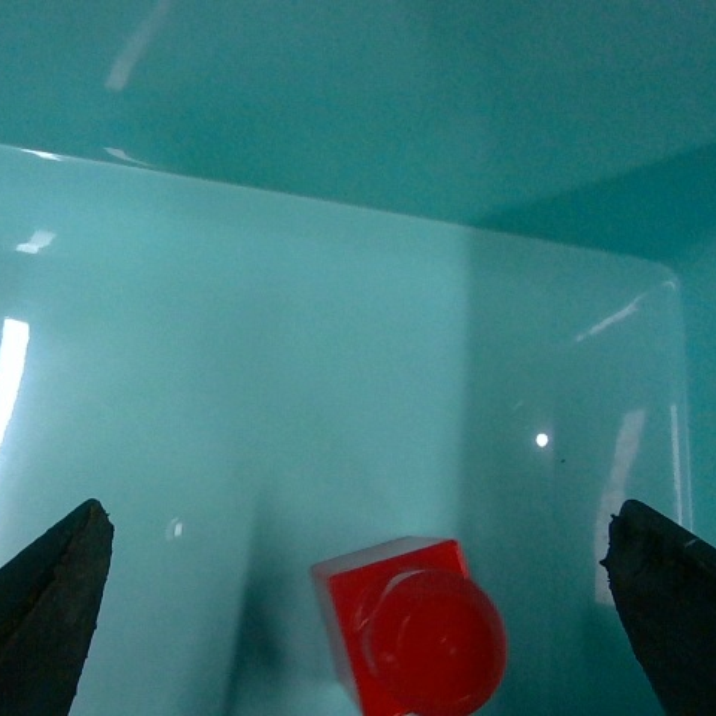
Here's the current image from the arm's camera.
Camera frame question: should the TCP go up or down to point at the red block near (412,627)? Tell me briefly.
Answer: It has to go down to point at the red block near (412,627).
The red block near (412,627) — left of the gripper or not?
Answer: No.
